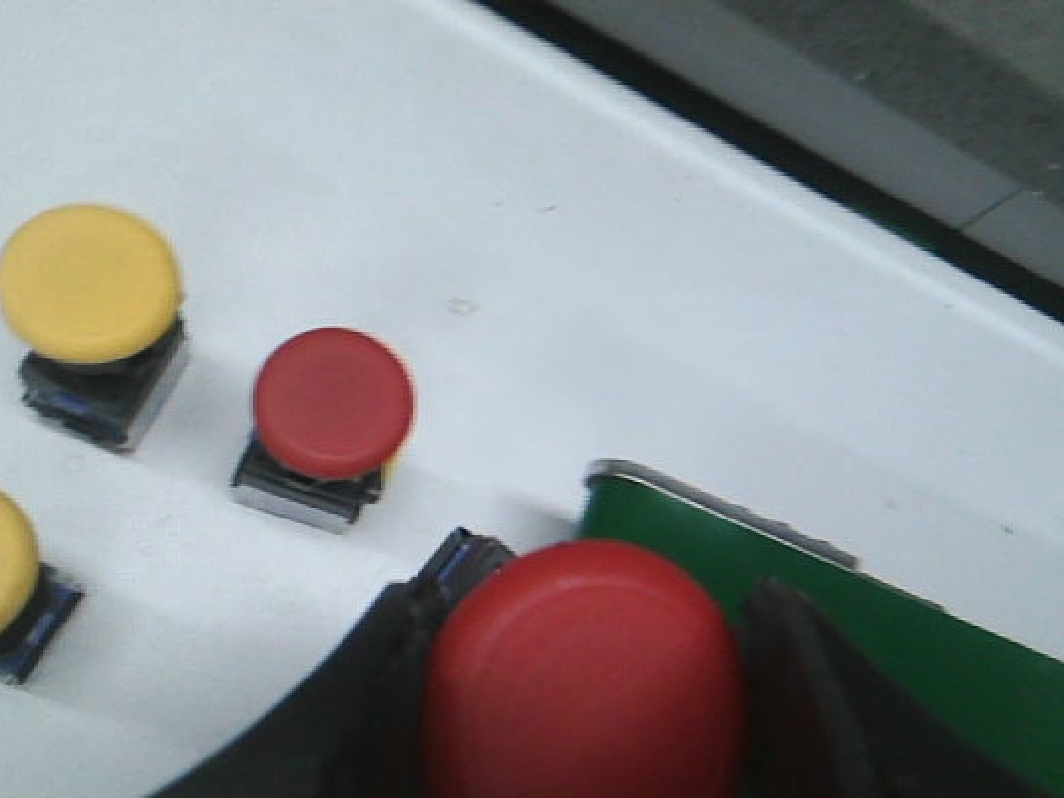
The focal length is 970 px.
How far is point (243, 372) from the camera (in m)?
0.30
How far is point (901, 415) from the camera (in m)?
0.38
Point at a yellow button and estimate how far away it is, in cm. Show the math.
Pixel: (87, 281)
Edge pixels: (88, 206), (88, 364)
Size in the image = 364 - 206 = 158 px
True size ~ 3.6 cm
Depth = focal length * true size / size in the image = 970 * 3.6 / 158 = 22.1 cm
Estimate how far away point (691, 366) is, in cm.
35.5
